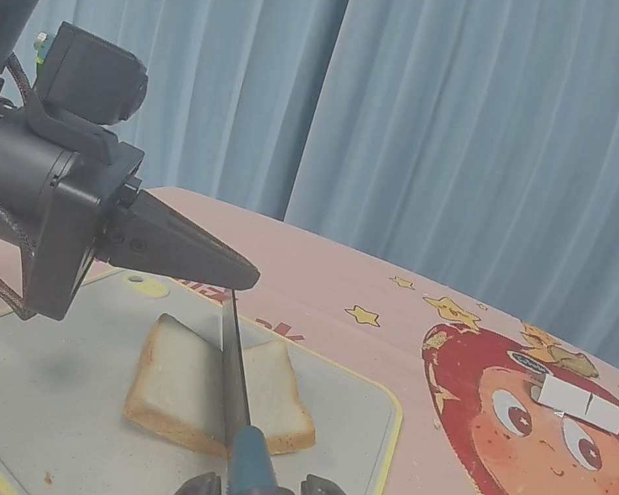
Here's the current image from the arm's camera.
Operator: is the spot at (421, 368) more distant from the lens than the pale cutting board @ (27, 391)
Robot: Yes
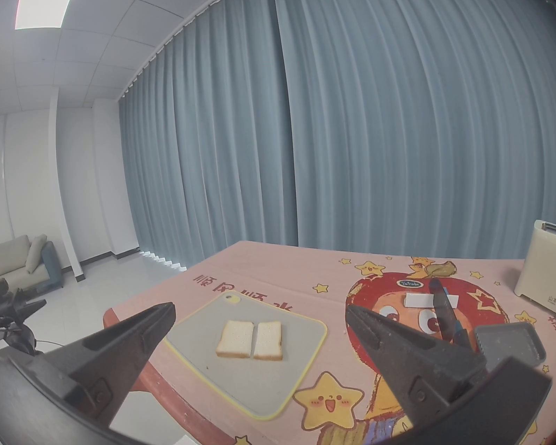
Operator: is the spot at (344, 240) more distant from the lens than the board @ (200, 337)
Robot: Yes
